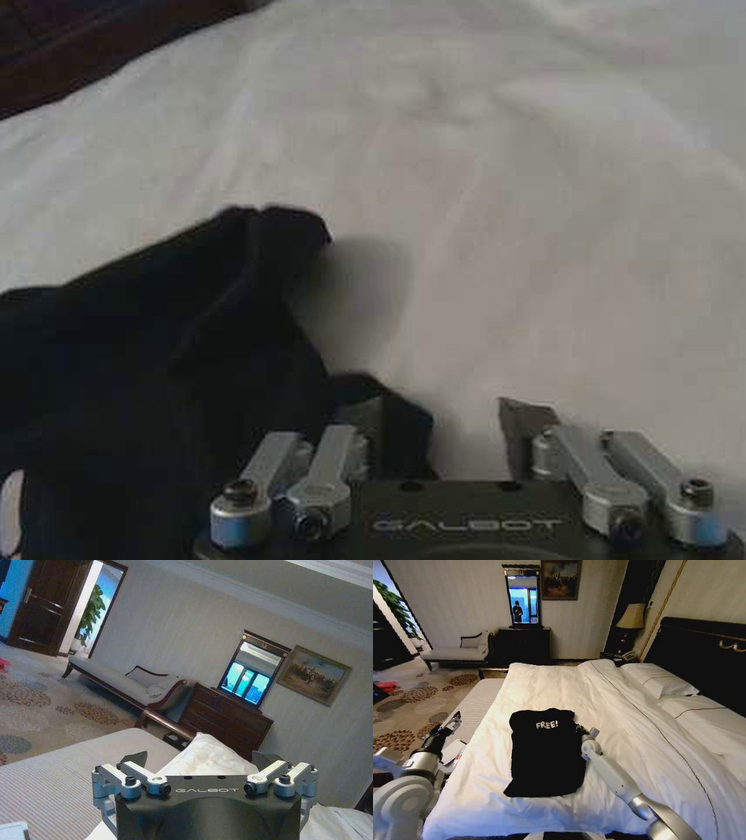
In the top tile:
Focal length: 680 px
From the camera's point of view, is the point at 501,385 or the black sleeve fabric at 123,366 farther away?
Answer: The black sleeve fabric at 123,366.
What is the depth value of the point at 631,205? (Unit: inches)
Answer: Roughly 11.4 inches.
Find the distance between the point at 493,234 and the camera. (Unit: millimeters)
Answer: Roughly 312 millimeters.
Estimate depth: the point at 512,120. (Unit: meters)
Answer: Roughly 0.384 meters.
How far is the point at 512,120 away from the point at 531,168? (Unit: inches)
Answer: Roughly 2.2 inches.
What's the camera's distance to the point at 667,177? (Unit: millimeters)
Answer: Roughly 292 millimeters.
